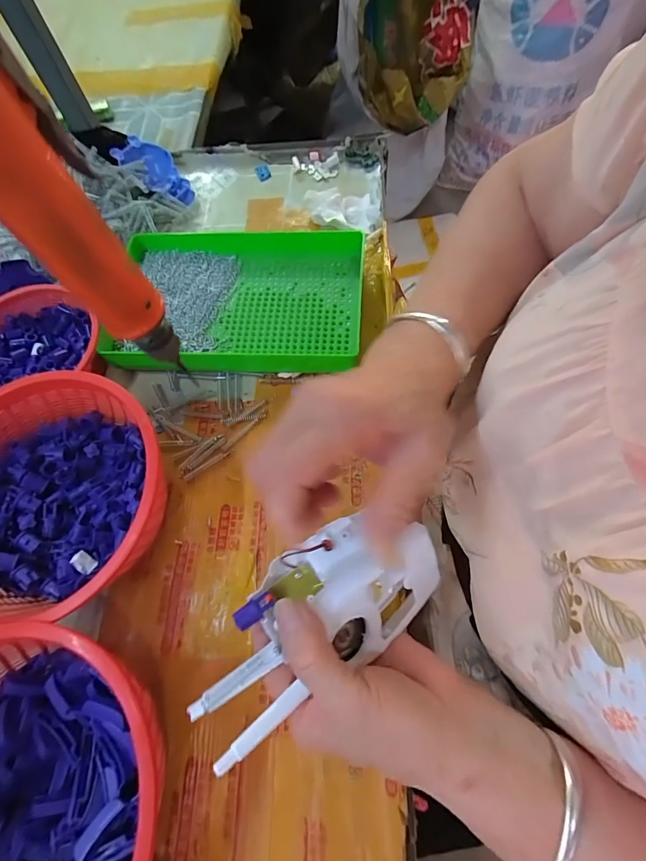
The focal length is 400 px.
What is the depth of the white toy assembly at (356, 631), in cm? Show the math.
Opposite edges: (189, 716), (429, 532)
Physical span ≈ 17.9 cm
Apparent span = sqrt((429 - 189)^2 + (716 - 532)^2) = 302 px
Distance = focal length * physical span / apparent span = 400 * 17.9 / 302 = 23.7 cm
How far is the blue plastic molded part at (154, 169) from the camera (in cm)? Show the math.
Opposite edges: (125, 145), (194, 200)
Physical span ≈ 10.3 cm
Apparent span = sqrt((194 - 125)^2 + (200 - 145)^2) = 88 px
Distance = focal length * physical span / apparent span = 400 * 10.3 / 88 = 46.8 cm
